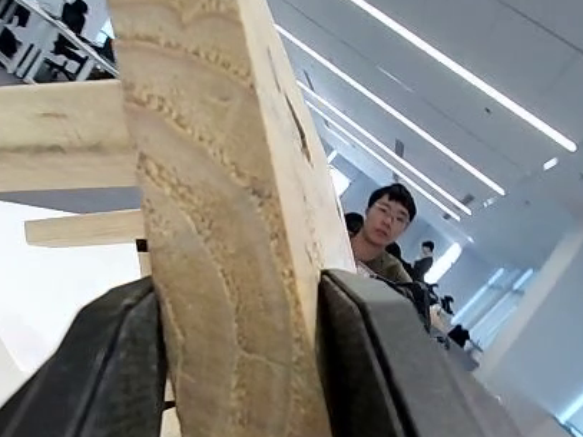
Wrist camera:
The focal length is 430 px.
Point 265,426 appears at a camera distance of 7.3 cm.
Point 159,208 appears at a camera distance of 8.6 cm.
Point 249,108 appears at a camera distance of 8.8 cm.
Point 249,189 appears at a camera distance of 8.3 cm.
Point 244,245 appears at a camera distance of 8.0 cm.
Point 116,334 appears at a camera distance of 6.5 cm.
